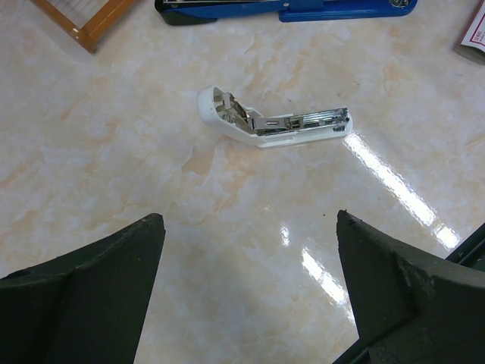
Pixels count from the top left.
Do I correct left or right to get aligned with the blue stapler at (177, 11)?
Left.
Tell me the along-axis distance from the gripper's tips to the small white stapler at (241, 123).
121 millimeters.
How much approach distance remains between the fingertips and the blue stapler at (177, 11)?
271 millimeters.
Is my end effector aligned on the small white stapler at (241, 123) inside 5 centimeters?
Yep.
